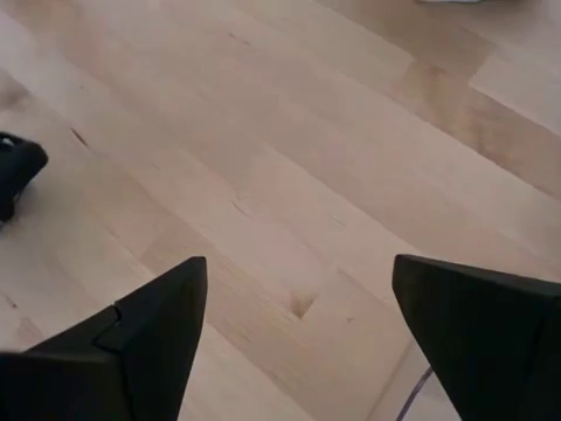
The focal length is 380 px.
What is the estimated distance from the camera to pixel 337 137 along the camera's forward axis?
0.317 metres

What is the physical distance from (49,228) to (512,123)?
15.51 inches

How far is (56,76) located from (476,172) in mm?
390

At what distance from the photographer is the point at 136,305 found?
0.073m

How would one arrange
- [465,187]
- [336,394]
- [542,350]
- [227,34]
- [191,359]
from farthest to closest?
[227,34] > [465,187] > [336,394] > [191,359] > [542,350]

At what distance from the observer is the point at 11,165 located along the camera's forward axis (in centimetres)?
24.0

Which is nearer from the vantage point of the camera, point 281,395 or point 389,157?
point 281,395

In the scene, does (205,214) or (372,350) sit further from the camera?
(205,214)

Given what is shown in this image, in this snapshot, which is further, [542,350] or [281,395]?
[281,395]

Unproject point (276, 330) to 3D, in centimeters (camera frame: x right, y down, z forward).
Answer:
(-0.3, 8.9, 28.1)

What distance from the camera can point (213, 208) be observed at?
31.1cm

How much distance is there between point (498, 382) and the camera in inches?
2.66

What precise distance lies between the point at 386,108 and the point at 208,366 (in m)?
0.249

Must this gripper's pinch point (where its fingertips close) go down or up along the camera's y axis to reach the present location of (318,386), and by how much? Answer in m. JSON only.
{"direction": "down", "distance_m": 0.106}

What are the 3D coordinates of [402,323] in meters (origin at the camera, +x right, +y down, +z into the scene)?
(0.088, 0.081, 0.274)

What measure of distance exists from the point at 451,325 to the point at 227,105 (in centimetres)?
29.3

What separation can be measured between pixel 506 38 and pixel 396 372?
28.9cm

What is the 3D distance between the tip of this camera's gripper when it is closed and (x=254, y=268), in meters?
0.190

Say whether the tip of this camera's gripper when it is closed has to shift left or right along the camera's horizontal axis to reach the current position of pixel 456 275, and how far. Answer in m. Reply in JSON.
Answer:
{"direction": "right", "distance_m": 0.030}

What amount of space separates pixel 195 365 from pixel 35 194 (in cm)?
20.9

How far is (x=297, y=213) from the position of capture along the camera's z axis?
303 millimetres

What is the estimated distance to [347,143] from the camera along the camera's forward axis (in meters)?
0.315

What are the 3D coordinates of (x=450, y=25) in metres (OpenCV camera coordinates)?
(0.149, -0.162, 0.334)

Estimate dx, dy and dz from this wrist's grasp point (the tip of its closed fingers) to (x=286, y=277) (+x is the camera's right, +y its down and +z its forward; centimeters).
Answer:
(-0.3, 3.3, 18.1)

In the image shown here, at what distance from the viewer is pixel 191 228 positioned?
0.309 meters

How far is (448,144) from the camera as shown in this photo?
306mm

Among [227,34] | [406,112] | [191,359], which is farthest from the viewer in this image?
[227,34]
